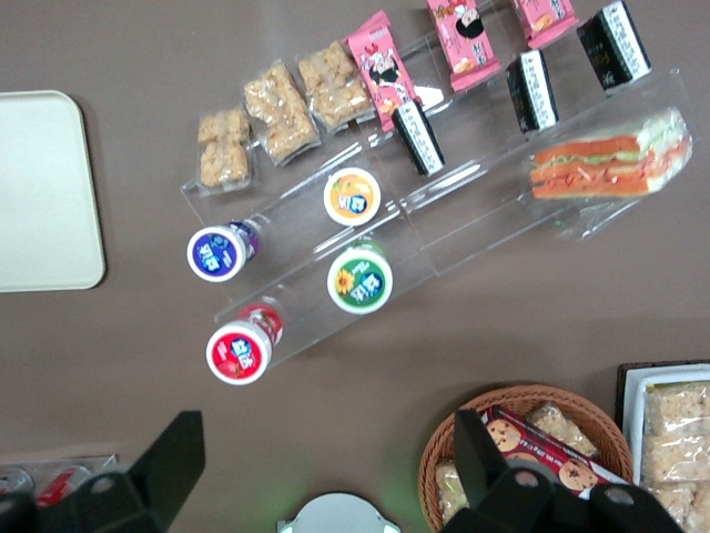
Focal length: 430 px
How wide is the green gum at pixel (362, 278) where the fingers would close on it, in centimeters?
~5.7cm
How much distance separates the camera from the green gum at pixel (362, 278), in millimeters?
~362mm
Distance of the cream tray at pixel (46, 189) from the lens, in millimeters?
~587mm
